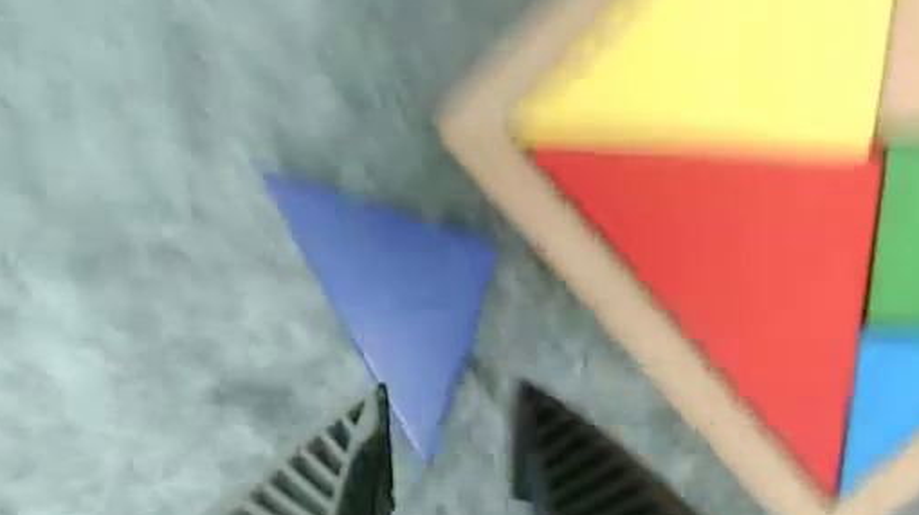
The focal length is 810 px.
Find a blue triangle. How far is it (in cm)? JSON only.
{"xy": [391, 283], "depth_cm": 16.4}
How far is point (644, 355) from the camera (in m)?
0.162
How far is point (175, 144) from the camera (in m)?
0.163
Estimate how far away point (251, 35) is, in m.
0.158
